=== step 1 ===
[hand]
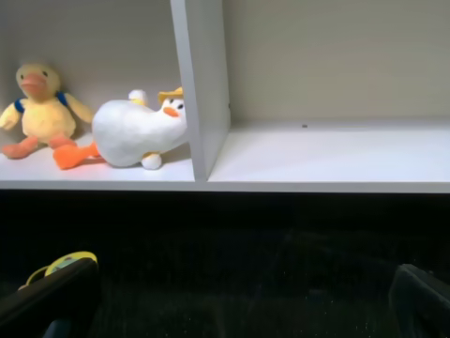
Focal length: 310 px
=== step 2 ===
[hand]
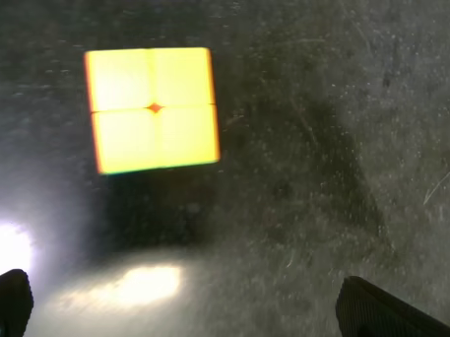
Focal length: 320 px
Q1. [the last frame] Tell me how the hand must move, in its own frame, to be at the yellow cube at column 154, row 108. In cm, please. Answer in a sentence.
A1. Seen from the gripper's frame, the fingertips reach the yellow cube at column 154, row 108 by moving 1.4 cm left, 3.7 cm up and 5.6 cm forward.

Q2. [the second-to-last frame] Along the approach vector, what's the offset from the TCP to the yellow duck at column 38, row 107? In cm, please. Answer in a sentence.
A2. The yellow duck at column 38, row 107 lies ahead of the gripper tips, along the gripper axis, by 32.2 cm.

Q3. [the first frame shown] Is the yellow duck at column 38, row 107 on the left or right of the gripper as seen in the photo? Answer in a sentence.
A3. To bring the tool in line with the yellow duck at column 38, row 107, nudge it left.

